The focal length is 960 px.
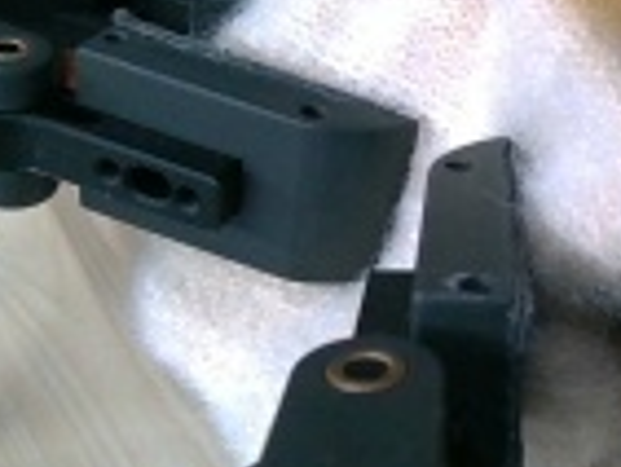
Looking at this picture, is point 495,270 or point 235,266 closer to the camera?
point 495,270

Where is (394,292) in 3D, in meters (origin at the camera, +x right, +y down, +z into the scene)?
(0.008, 0.005, 0.090)

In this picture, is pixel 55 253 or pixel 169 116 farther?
pixel 55 253

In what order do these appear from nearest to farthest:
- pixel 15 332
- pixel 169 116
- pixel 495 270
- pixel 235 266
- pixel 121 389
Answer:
pixel 495 270 → pixel 169 116 → pixel 235 266 → pixel 121 389 → pixel 15 332

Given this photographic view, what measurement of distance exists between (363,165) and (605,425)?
1.65 inches

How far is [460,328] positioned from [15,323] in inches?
11.51

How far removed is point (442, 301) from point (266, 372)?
0.070m

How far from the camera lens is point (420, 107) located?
4.87 inches

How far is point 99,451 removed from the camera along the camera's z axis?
0.296m

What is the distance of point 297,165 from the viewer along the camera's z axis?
11.3 centimetres

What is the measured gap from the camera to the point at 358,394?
0.067 metres

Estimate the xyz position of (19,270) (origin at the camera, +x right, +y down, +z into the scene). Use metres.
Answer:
(-0.097, 0.012, 0.354)

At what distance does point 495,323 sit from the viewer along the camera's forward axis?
0.072 m

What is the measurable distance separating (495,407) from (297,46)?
70mm

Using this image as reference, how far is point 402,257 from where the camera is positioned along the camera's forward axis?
12.5 cm

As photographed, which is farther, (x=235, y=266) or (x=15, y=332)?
(x=15, y=332)

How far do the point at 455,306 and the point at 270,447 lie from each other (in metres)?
0.018

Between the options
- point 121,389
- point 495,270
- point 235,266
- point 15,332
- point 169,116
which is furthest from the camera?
point 15,332

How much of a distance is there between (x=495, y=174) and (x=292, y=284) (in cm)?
5.1

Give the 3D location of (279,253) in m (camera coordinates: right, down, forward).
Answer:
(-0.003, 0.002, 0.122)

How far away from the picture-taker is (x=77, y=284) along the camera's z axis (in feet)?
1.085

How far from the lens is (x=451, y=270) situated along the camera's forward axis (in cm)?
7.5

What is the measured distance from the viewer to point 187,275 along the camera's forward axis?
0.143m
